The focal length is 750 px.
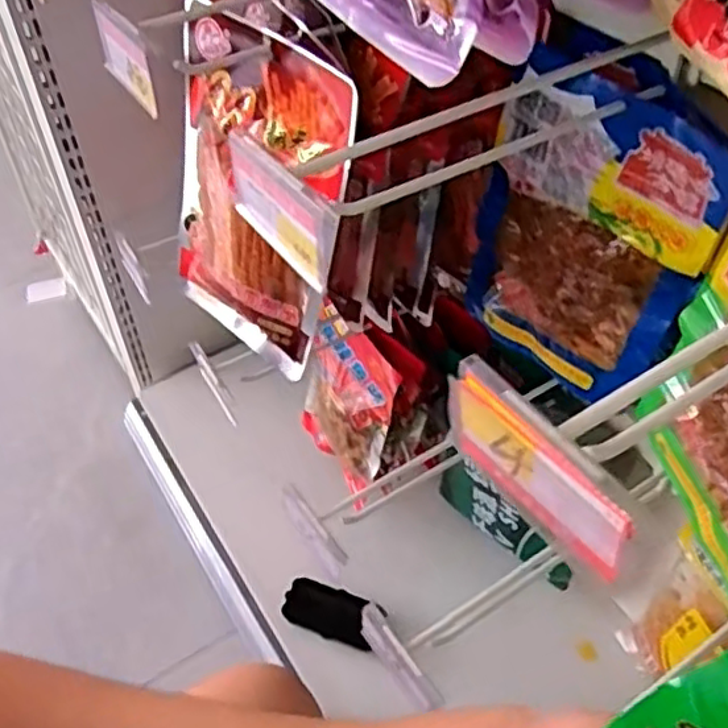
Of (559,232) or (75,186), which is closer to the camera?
(559,232)

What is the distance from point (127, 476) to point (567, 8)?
0.885 m

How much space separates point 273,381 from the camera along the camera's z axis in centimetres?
107.1

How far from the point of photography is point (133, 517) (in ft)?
3.473

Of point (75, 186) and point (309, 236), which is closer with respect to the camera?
point (309, 236)

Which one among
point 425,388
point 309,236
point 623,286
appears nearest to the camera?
point 309,236

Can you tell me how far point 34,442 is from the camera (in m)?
1.213

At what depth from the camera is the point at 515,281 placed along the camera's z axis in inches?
23.02

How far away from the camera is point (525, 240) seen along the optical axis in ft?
1.819

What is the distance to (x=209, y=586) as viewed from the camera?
98.7 cm

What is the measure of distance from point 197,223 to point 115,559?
0.592 metres

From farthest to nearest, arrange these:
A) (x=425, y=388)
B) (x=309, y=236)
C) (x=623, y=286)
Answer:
(x=425, y=388) > (x=623, y=286) > (x=309, y=236)

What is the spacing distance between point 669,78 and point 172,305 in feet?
2.309

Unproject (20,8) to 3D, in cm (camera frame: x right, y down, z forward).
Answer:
(-32.1, -33.1, 66.7)

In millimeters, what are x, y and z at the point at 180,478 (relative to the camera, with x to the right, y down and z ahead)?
(-265, 161, 1049)

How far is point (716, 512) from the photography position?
496mm

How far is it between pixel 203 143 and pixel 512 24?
32.0 centimetres

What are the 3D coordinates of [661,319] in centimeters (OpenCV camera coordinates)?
(19.6, -3.0, 51.2)

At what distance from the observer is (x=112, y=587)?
100.9 cm

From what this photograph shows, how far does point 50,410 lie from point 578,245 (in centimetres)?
103.0

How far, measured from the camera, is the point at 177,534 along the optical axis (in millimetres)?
1020

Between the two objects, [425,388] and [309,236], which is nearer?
[309,236]

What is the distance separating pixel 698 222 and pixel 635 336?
0.330 ft
